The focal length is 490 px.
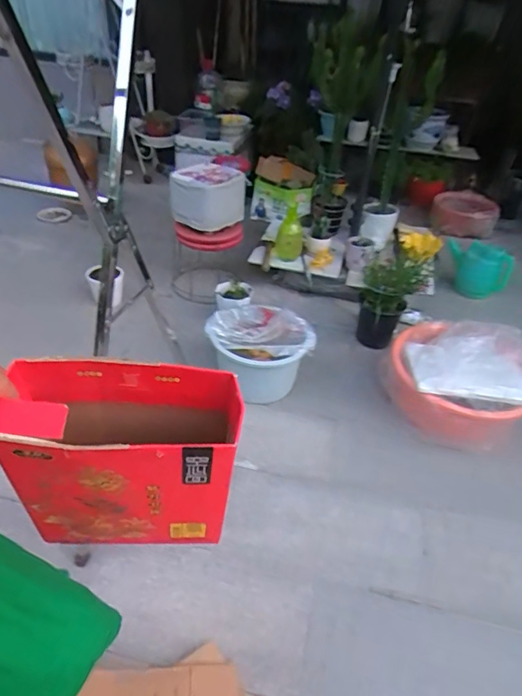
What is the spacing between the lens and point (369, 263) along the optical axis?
2104mm

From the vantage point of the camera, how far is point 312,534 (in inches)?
57.45

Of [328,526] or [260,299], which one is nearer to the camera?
[328,526]

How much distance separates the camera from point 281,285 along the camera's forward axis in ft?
8.27

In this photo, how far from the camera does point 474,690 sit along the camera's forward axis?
114.1cm

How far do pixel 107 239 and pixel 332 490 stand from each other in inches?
40.87

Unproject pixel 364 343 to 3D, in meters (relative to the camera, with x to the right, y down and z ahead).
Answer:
(0.462, -0.019, 2.185)

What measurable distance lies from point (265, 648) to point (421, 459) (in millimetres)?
819

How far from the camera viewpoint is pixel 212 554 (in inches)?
54.11

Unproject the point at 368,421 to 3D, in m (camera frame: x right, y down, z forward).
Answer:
(0.400, 0.274, 1.813)

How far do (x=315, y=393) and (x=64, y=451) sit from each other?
145.2cm

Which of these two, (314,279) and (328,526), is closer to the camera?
(328,526)

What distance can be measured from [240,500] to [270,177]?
5.913ft

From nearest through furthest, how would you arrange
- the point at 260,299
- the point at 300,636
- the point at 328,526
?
the point at 300,636
the point at 328,526
the point at 260,299

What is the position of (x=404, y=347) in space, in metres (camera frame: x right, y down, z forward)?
(0.522, -0.001, 1.772)

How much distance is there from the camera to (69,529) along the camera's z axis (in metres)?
0.74

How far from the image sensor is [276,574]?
4.420 feet

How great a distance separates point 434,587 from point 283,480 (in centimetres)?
52.9

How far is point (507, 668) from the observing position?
1.18 meters

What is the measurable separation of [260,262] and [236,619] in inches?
64.39

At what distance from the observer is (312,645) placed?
1206 mm

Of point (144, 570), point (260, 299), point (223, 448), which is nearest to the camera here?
point (223, 448)

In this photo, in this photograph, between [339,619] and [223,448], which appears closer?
[223,448]
